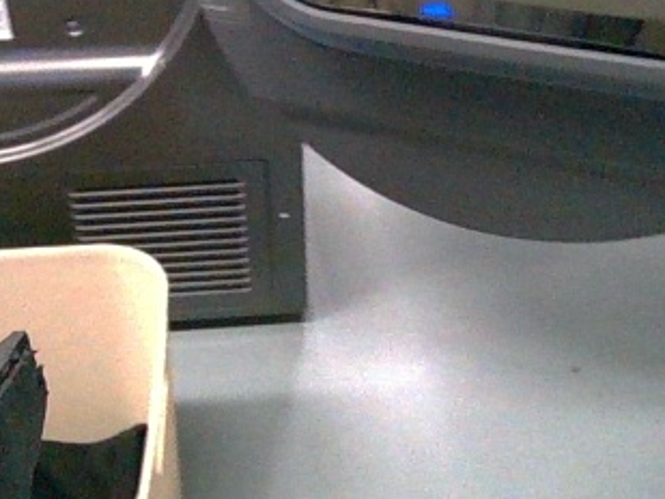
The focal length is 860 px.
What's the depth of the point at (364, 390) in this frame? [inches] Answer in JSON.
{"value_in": 32.6}

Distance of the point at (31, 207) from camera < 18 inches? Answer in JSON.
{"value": false}

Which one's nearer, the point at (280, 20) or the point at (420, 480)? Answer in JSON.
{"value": "point at (280, 20)"}

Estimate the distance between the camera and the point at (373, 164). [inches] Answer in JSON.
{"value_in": 26.5}

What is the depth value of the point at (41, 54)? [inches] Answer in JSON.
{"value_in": 27.3}

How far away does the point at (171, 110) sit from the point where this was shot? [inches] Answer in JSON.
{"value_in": 28.2}

